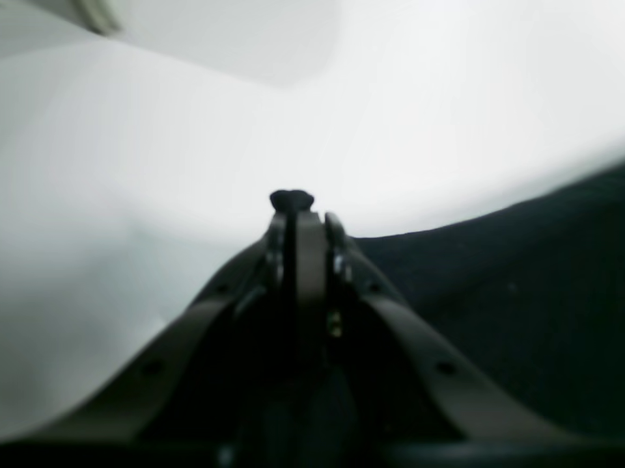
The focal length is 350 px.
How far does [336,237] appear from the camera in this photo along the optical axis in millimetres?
104

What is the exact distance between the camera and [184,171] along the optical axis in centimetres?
25.5

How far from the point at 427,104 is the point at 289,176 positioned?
113 millimetres

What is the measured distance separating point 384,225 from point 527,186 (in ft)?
0.317

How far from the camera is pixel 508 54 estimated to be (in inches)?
10.60

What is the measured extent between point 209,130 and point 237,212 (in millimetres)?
71

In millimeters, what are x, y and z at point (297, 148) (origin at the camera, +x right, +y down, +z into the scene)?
(-11, -62, 256)

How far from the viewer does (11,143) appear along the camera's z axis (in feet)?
0.894

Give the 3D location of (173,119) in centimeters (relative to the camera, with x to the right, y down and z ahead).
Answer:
(-10.8, -8.8, 27.0)

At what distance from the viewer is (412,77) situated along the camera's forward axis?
0.881 ft

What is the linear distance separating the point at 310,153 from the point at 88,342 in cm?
19.3

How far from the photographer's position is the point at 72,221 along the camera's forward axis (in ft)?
0.811

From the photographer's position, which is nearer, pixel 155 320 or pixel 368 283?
pixel 368 283

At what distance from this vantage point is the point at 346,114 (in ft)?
0.860

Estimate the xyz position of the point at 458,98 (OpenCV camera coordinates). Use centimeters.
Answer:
(10.5, -9.8, 26.0)

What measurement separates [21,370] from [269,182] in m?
0.201

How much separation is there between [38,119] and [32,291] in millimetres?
145

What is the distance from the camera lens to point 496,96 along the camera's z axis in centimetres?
25.8

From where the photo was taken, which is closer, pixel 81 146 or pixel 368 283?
pixel 368 283

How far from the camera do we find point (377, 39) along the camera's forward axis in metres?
0.282
